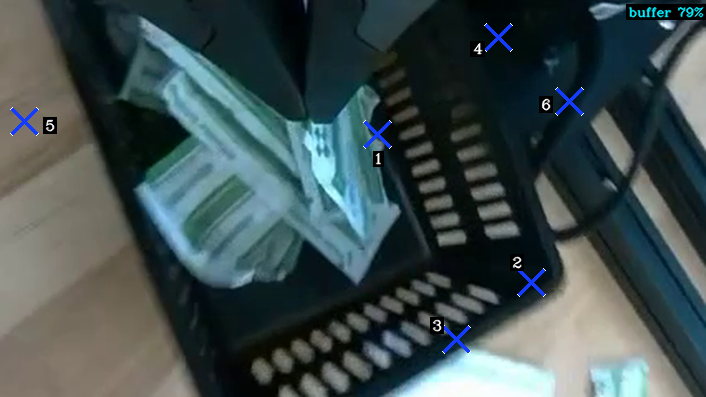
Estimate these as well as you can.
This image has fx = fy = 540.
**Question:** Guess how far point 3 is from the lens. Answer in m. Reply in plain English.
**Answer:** Relative to the camera, point 3 sits at a depth of 0.158 m.

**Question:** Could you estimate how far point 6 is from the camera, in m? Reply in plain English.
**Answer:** Looking through the camera, point 6 is about 0.200 m away.

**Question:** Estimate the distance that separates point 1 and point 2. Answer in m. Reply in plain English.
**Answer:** From point 1 to point 2 it is 0.079 m.

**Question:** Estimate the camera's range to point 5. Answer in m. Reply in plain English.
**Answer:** The z-distance from the camera to point 5 is 0.165 m.

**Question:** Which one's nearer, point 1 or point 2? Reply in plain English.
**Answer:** The nearer to the camera, of point 1 and point 2, is point 2.

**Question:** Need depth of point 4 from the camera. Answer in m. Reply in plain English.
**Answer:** The camera is separated from point 4 by 0.197 m.

